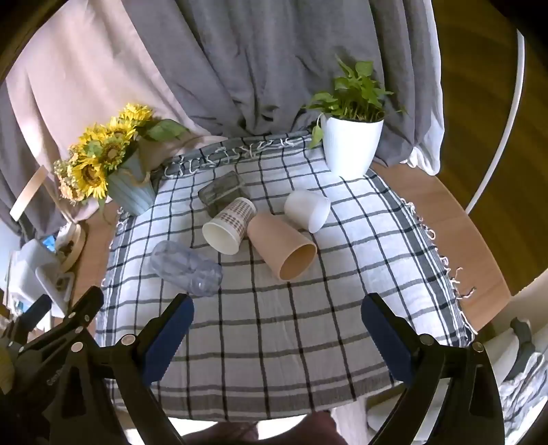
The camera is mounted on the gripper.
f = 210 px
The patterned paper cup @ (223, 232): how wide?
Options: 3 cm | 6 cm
6 cm
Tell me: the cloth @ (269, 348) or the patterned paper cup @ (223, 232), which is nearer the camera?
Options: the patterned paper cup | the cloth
the cloth
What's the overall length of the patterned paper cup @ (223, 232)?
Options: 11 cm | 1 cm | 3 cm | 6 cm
11 cm
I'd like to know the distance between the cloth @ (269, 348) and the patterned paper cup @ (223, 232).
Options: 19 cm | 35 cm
19 cm
